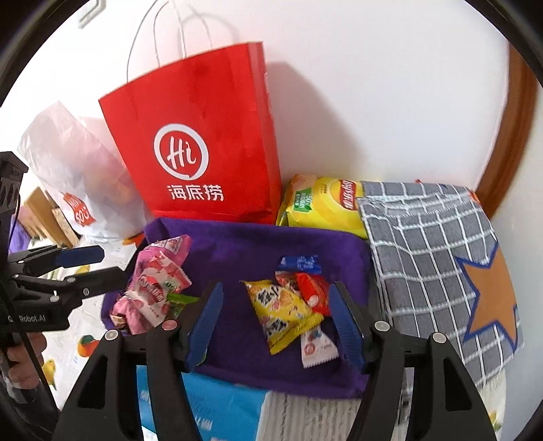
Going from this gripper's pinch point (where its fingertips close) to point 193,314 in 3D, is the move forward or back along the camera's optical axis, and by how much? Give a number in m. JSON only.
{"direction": "back", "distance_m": 0.048}

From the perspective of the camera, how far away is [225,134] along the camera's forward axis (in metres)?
0.207

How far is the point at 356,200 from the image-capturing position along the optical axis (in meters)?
0.284

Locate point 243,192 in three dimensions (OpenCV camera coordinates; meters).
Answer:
(-0.042, -0.050, 0.266)

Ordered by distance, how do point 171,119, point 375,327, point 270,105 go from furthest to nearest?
point 270,105, point 171,119, point 375,327

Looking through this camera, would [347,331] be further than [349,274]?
No

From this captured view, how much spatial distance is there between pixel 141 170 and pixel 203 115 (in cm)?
14.8

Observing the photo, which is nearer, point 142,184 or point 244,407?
point 244,407

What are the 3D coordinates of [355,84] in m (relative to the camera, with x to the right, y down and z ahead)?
(0.117, -0.216, 0.236)

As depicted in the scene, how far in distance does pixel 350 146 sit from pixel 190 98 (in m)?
0.256

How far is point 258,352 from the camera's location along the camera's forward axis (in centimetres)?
20.7

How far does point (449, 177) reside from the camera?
314 mm

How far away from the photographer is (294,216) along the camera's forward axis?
0.306m

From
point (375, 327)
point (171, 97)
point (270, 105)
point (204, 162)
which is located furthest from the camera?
point (270, 105)

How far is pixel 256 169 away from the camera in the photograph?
0.778 ft

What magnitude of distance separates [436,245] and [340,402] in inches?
9.97

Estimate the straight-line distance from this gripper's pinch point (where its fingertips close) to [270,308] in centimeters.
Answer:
8.4

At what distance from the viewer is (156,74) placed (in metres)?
0.148

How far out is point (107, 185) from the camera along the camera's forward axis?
0.889 feet

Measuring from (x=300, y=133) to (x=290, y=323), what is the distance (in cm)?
27.8

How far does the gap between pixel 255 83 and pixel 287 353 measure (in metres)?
0.279

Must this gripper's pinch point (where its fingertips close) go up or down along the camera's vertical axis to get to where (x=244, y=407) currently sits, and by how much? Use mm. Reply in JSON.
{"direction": "down", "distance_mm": 110}

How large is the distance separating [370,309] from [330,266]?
0.259ft

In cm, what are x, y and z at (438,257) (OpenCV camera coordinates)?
(23.8, 3.9, 23.7)

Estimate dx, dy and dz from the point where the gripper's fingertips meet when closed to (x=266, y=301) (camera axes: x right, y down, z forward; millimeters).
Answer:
(-10, 35, 74)

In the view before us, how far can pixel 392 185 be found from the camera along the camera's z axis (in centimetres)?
29.9

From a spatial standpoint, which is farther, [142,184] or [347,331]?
[142,184]
